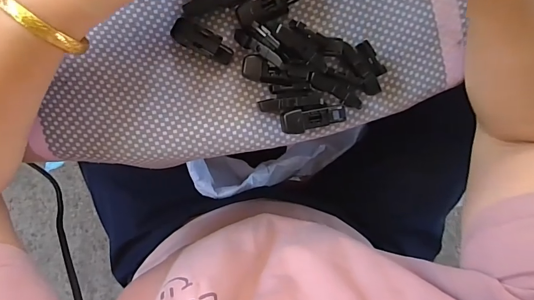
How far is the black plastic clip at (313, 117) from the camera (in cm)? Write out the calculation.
Endpoints: (280, 123), (346, 116)
True size: about 4.8 cm
Size in pixels = sqrt((346 - 280)^2 + (123 - 116)^2) = 66 px
Focal length: about 360 px
Distance from the camera = focal length * true size / size in pixels = 360 * 4.8 / 66 = 26.2 cm
